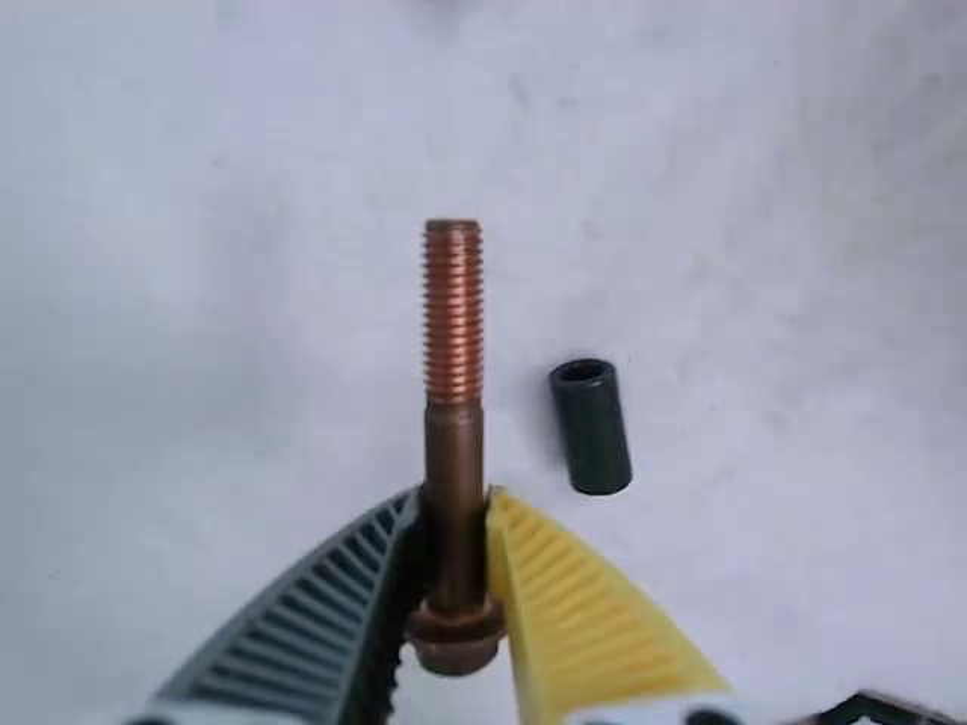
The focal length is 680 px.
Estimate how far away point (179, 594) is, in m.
0.22
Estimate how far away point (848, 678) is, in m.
0.24
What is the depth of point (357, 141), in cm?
16.4
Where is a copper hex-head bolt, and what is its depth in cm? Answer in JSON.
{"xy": [455, 630], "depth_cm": 12.0}
